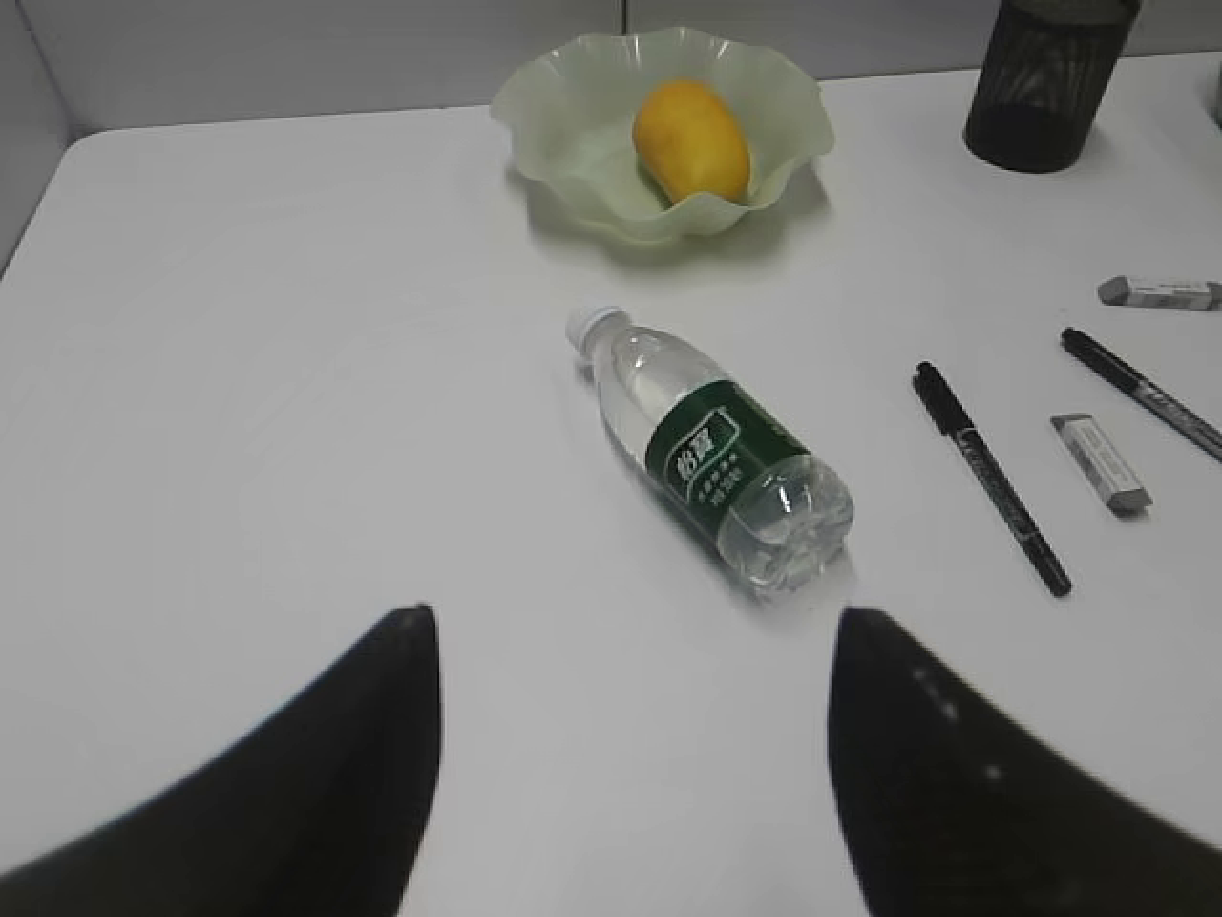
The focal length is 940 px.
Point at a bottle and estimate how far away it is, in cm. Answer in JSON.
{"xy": [774, 511], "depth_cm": 38.1}
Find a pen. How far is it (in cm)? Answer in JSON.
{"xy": [951, 421], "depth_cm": 46.7}
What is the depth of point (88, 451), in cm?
46.4
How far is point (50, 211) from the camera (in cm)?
60.6
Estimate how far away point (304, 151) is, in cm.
65.4
